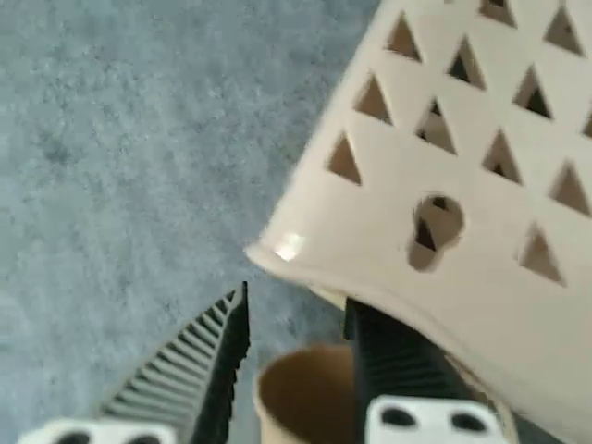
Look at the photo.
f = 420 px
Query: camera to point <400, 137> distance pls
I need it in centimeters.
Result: 10.3 centimeters
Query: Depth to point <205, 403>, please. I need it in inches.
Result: 3.2 inches
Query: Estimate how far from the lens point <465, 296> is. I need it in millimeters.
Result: 97 millimeters
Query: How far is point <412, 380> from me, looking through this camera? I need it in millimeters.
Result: 85 millimeters
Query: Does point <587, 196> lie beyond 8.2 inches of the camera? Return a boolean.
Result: False
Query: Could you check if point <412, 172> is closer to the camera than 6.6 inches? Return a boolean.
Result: True
